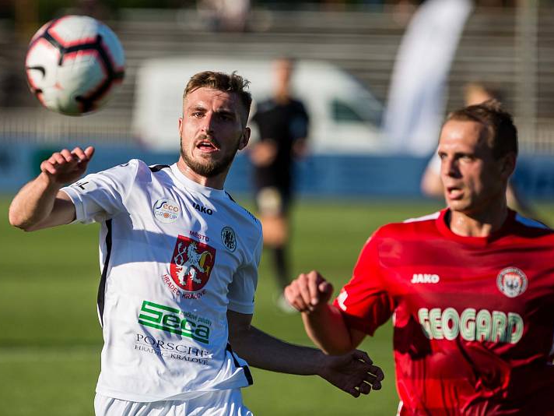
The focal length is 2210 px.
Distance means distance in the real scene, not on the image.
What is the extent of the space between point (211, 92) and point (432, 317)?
1.47 metres

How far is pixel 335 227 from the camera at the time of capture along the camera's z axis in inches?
1629

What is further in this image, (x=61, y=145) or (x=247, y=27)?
(x=247, y=27)

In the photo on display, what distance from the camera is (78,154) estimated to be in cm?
846

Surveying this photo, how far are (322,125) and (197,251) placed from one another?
1695 inches

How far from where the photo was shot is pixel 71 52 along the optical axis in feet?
36.3

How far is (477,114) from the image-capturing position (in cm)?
948

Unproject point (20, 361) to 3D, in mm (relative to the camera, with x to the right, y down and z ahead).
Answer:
(-2225, 1333, 19202)

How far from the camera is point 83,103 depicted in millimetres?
11054

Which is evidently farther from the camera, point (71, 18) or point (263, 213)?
point (263, 213)

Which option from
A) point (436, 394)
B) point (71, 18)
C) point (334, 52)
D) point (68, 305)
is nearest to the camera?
point (436, 394)

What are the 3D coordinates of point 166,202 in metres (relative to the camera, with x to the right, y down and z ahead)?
(-0.48, -0.02, 9.73)

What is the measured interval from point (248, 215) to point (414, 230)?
0.86 metres

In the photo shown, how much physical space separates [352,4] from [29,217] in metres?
71.1

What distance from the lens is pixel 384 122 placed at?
5441cm

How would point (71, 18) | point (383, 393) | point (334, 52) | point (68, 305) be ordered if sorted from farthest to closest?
point (334, 52) > point (68, 305) > point (383, 393) > point (71, 18)

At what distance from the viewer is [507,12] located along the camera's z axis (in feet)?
251

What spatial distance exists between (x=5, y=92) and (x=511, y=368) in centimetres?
6105

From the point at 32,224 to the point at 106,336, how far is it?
1.05 m

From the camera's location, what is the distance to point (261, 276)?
98.7ft

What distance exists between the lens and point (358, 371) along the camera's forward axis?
9.92 metres

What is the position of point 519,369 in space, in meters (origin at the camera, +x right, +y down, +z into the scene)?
(1.01, 0.67, 9.23)

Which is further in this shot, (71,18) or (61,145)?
(61,145)
